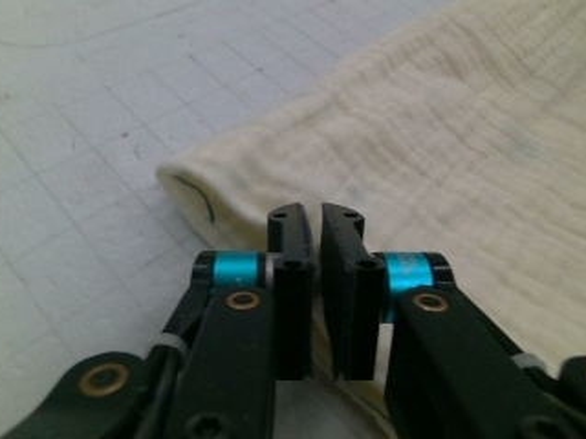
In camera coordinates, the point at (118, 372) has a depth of 5.5 centimetres.
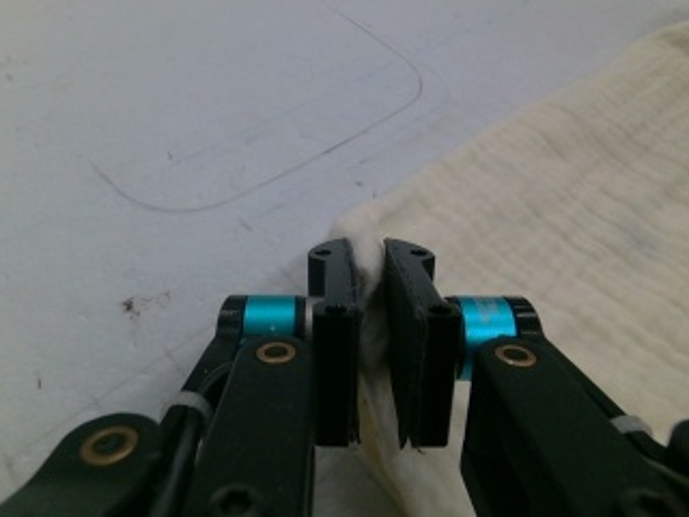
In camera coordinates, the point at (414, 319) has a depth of 8.0 centimetres.
